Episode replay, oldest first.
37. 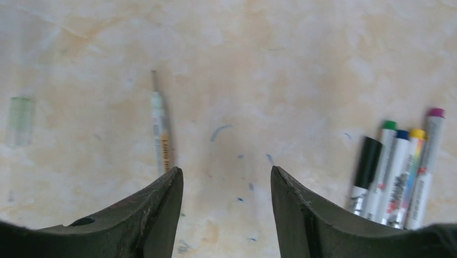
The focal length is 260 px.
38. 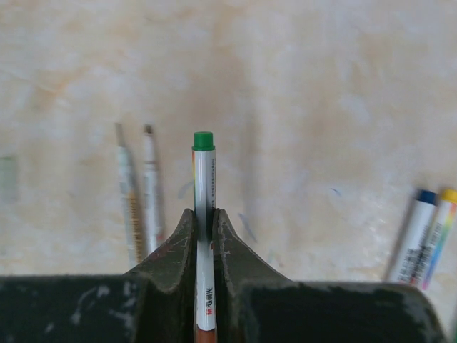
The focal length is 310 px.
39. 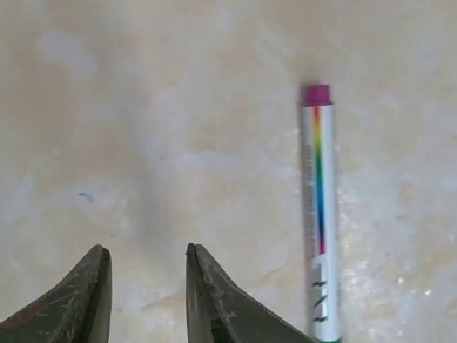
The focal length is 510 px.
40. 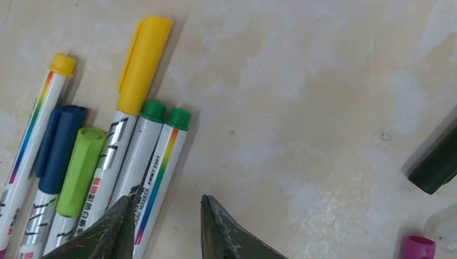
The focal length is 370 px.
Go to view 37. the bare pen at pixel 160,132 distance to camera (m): 0.221
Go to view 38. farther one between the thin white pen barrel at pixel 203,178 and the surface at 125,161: surface at 125,161
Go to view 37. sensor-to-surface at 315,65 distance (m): 0.219
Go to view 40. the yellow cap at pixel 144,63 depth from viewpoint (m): 0.151
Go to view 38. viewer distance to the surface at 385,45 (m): 0.205
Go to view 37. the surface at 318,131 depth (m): 0.214
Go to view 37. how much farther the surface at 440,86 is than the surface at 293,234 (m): 0.115
